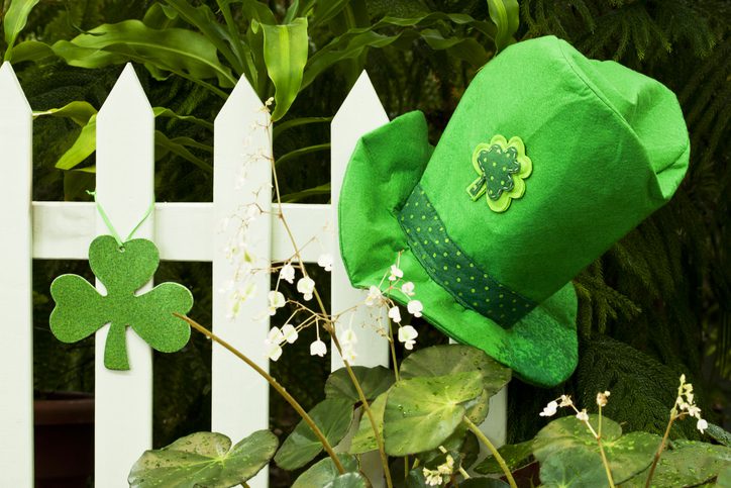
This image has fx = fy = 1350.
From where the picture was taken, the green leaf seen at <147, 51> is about 166 cm away.
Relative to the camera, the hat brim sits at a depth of 140 cm.
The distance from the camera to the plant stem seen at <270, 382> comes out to 121 cm.
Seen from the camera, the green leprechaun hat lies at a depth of 131 cm.
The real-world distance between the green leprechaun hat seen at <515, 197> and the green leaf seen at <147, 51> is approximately 58 cm.
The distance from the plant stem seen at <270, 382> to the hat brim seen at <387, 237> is 25 cm.
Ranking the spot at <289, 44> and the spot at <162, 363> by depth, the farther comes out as the spot at <162, 363>.
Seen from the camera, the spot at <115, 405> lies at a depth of 156 cm.
